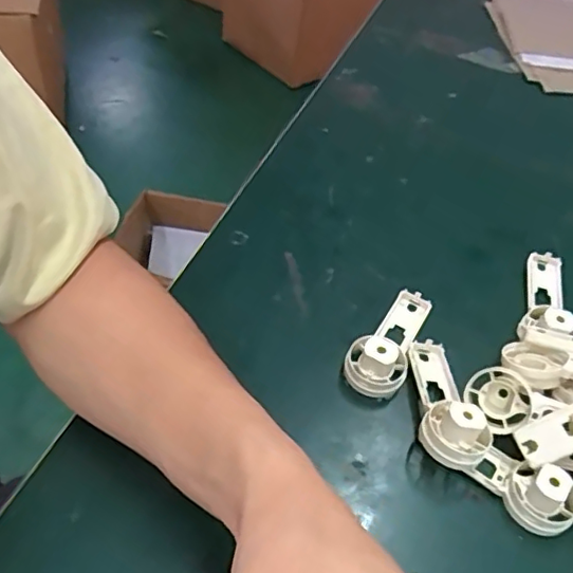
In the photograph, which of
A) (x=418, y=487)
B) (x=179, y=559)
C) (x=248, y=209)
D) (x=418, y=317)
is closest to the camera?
(x=179, y=559)

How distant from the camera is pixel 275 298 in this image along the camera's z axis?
0.437 metres

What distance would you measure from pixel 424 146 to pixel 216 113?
5.822 ft

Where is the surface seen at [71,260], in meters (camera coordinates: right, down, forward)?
(-0.123, -0.015, 0.343)

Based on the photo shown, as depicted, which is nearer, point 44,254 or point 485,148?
point 44,254

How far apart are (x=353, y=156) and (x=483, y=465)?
31.4 cm

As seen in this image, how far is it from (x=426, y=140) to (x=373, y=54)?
7.47 inches

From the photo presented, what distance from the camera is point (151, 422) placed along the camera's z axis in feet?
0.960

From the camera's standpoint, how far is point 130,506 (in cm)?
32.5

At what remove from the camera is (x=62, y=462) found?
1.094 feet

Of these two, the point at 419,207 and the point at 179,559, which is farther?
the point at 419,207

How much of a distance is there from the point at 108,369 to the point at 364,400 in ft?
0.547

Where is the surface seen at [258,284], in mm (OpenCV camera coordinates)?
(-21, -1, 444)

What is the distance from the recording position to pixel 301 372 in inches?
15.73

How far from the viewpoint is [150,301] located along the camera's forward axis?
33.9cm

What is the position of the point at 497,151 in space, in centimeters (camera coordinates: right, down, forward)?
(21.0, -13.4, 60.0)

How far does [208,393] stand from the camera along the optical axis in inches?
11.21

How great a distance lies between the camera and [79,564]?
1.006 ft

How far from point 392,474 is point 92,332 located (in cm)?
19.5

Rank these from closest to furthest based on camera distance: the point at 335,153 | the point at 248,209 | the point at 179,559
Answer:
the point at 179,559 < the point at 248,209 < the point at 335,153

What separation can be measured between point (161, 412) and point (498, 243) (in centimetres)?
33.2

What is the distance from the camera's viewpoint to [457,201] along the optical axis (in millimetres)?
541
